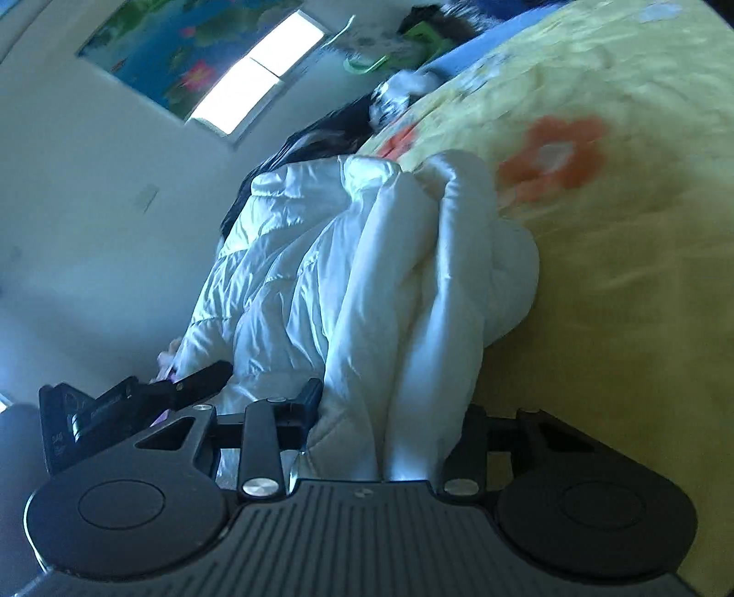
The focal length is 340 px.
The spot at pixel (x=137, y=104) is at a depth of 5.1 feet.
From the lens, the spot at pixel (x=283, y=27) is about 5.7 feet away.
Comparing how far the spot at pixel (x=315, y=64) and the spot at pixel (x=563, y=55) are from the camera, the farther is the spot at pixel (x=315, y=64).
